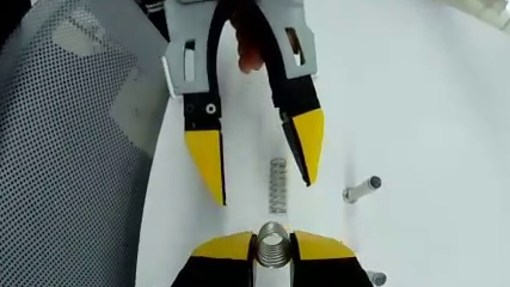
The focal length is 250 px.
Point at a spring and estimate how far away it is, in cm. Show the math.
Pixel: (276, 184)
Opposite edges: (278, 158), (278, 214)
Apparent size = 214 - 158 = 56 px
Physical size ~ 5.6 cm
Distance from the camera = focal length * physical size / apparent size = 250 * 5.6 / 56 = 25.0 cm
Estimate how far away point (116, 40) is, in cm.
22.0
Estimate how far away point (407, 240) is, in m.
0.216
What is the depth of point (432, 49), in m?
0.351
